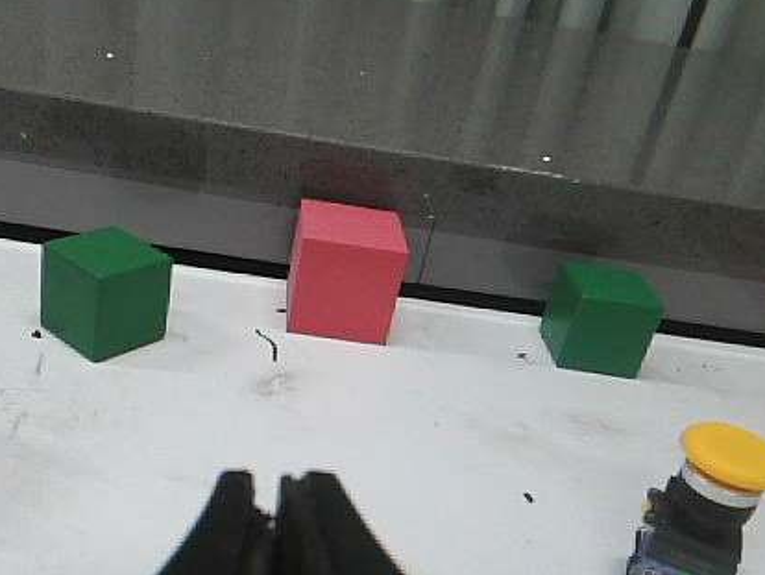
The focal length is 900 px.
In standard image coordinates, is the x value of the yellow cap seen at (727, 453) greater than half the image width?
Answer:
yes
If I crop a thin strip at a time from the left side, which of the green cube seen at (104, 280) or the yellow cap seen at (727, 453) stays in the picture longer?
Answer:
the yellow cap
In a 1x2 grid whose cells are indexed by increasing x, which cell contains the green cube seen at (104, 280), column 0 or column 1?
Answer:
column 0
